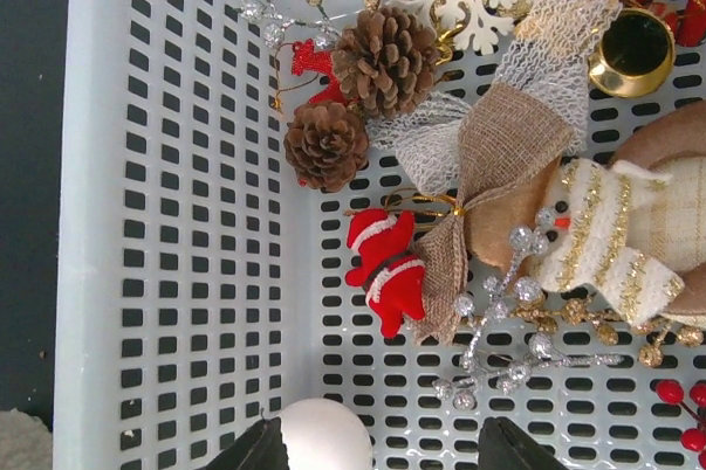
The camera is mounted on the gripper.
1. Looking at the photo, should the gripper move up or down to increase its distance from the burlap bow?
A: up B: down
B: down
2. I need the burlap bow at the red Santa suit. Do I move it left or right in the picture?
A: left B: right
A: left
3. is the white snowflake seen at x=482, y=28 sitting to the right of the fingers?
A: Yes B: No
A: Yes
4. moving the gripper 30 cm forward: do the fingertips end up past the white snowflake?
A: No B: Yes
B: Yes
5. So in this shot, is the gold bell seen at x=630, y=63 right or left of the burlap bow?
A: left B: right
B: right
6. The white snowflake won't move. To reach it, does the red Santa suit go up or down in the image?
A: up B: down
A: up
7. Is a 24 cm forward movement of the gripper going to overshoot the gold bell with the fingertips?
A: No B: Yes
B: Yes
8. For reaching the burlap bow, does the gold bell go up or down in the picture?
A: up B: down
B: down
